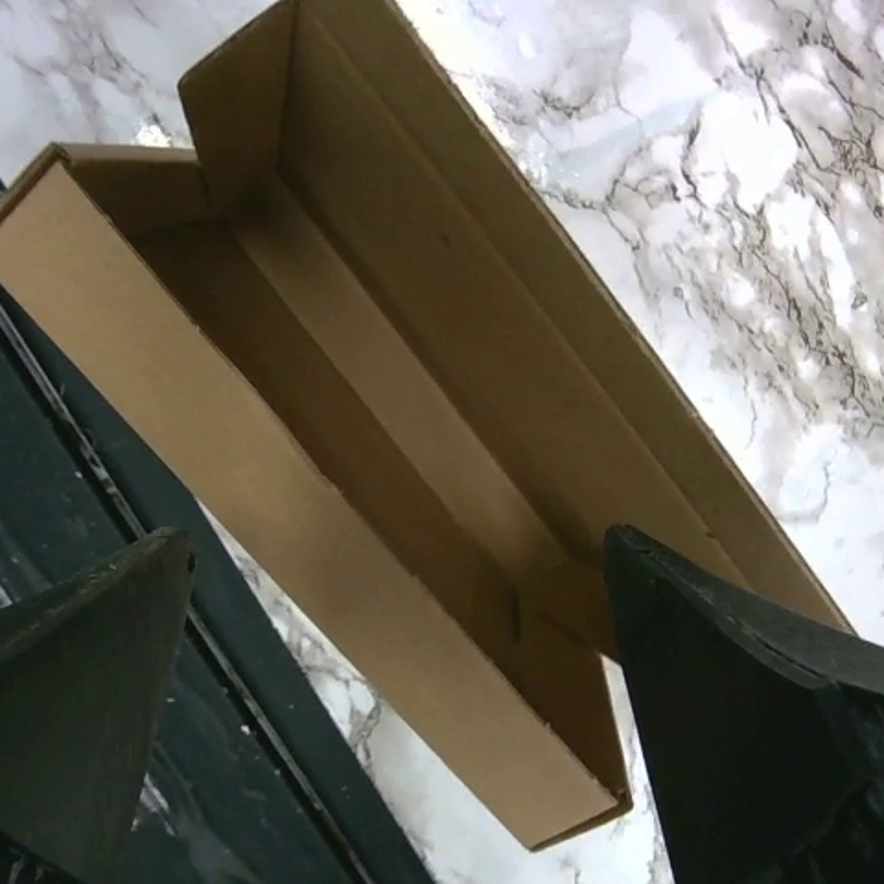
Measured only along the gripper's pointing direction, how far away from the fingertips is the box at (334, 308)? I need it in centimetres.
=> ~13 centimeters
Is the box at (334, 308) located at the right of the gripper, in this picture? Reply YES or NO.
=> NO
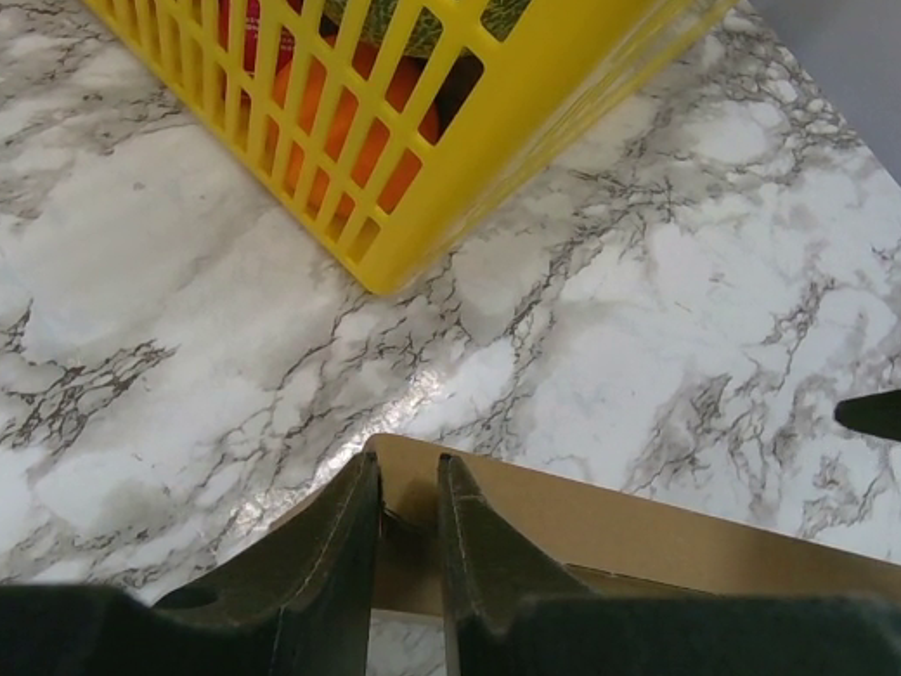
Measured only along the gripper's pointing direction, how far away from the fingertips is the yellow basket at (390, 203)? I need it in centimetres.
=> ~14 centimeters
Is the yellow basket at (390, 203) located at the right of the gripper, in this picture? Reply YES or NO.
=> NO
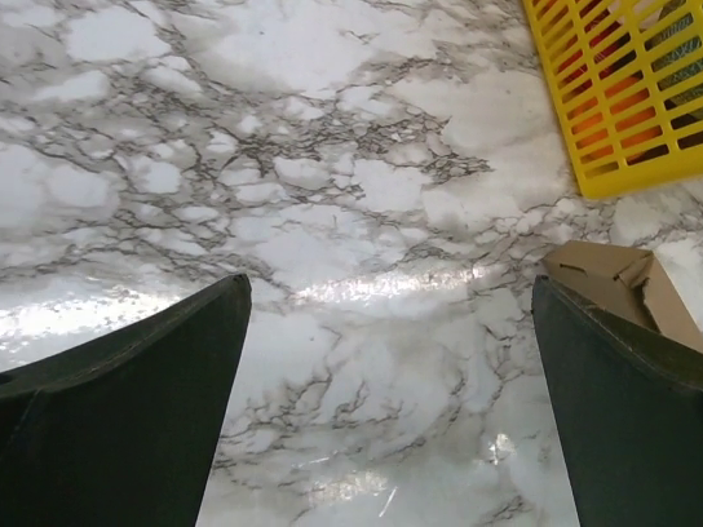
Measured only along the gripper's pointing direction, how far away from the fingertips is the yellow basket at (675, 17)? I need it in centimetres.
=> ~25 centimeters
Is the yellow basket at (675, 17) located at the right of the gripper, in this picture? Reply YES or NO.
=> YES
